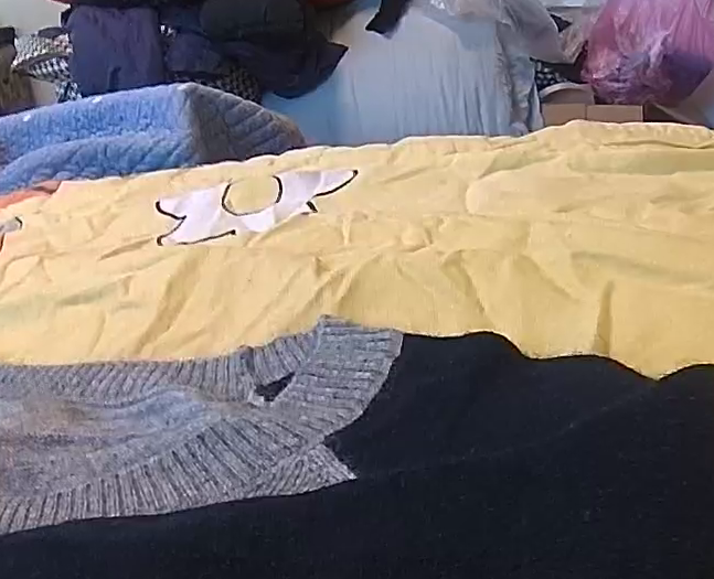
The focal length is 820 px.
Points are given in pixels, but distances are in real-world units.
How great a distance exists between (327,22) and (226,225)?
1.333 meters

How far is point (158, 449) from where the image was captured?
224mm

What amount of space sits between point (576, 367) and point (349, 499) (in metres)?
0.079

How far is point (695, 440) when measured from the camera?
0.172m

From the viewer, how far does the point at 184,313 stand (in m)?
0.302

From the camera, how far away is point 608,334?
0.242 meters

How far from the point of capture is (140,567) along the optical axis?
0.554 feet

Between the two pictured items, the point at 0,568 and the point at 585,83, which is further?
the point at 585,83

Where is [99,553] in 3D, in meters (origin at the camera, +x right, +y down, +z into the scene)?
(-0.061, 0.057, 0.176)

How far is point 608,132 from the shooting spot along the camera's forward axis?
438 millimetres

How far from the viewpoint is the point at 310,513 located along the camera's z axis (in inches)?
7.00

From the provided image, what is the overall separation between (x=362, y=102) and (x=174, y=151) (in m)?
0.953

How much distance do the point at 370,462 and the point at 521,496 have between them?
43mm

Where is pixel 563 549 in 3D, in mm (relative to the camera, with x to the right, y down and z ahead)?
(40, 51, 151)

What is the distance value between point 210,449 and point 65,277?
171 millimetres

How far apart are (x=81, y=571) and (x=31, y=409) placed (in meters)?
0.099

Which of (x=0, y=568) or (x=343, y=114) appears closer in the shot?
(x=0, y=568)

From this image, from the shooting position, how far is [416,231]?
12.95 inches

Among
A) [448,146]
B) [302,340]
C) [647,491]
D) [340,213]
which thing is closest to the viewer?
[647,491]

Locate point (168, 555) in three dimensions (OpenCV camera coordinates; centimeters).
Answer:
(-4.3, 5.6, 17.2)

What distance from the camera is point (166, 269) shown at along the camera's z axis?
333 mm

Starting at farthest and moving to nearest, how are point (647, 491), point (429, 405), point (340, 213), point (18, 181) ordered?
point (18, 181)
point (340, 213)
point (429, 405)
point (647, 491)

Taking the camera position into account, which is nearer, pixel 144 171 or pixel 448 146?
pixel 448 146
